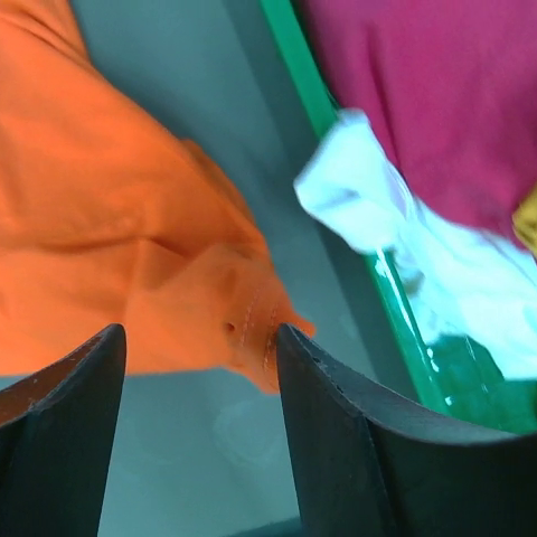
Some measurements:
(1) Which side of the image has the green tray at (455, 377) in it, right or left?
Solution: Right
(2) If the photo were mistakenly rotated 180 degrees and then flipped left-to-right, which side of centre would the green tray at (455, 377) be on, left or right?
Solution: Right
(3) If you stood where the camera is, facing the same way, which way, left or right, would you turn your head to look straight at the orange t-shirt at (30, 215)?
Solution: Left
